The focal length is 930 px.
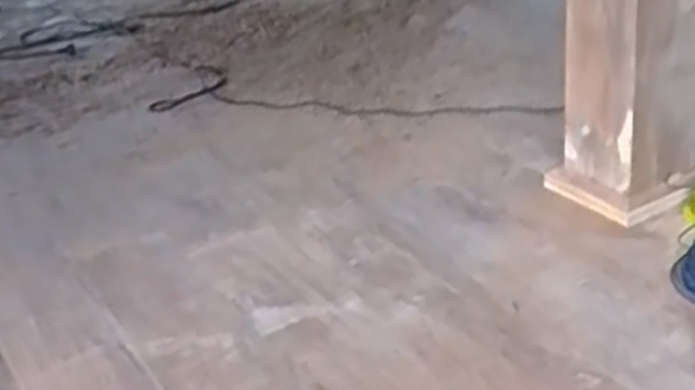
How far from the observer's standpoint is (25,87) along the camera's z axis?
93.42 inches

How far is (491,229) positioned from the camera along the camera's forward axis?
1.58 metres

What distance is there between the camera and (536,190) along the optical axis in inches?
65.87

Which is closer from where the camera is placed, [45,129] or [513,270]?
[513,270]

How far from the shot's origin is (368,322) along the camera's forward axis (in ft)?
4.63

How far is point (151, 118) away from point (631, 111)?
113.8 cm

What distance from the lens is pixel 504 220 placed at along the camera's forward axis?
1613mm

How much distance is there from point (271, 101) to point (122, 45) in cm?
57.2

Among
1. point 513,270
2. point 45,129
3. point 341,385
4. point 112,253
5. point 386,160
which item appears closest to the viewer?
point 341,385

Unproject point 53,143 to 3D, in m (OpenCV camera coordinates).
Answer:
(-0.622, -0.109, 2.009)

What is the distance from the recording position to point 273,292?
4.830 feet

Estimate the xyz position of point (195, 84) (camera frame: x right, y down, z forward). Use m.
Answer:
(-0.361, -0.262, 2.237)

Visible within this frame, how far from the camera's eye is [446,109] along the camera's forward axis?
6.666ft

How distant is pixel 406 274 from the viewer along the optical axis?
148.2 centimetres

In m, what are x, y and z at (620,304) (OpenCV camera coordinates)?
(0.403, 0.161, 1.349)

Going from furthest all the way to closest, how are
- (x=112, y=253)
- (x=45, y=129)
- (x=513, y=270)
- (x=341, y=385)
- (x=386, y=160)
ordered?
(x=45, y=129) → (x=386, y=160) → (x=112, y=253) → (x=513, y=270) → (x=341, y=385)

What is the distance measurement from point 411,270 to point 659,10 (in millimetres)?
556

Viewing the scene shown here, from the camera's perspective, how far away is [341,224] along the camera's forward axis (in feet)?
5.27

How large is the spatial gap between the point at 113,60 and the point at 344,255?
116.0cm

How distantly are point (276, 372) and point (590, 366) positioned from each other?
43.6 cm

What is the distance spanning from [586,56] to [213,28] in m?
1.36

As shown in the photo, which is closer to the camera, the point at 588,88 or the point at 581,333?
the point at 581,333

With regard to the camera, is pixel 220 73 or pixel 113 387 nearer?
pixel 113 387
